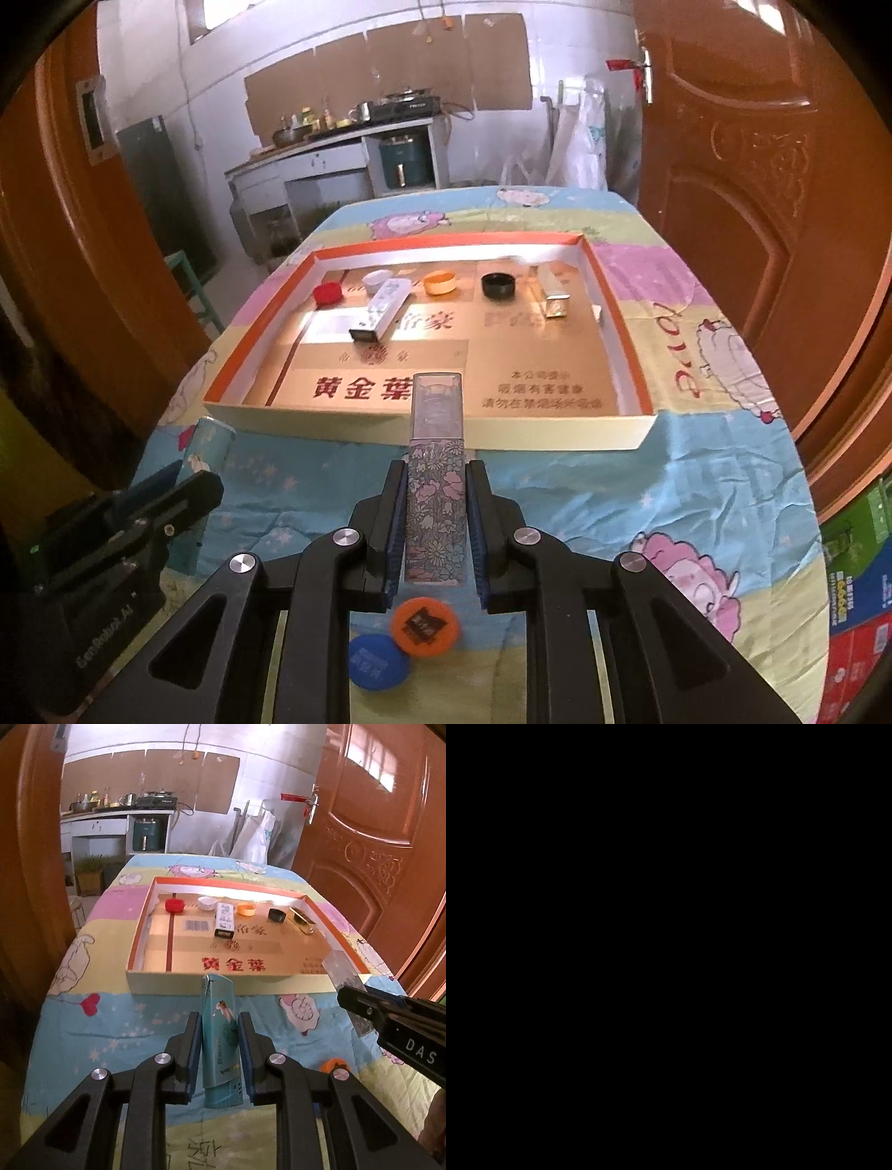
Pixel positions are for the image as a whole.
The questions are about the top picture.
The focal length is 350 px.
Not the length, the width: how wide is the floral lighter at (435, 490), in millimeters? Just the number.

19

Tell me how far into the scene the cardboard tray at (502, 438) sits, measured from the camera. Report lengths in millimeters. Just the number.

184

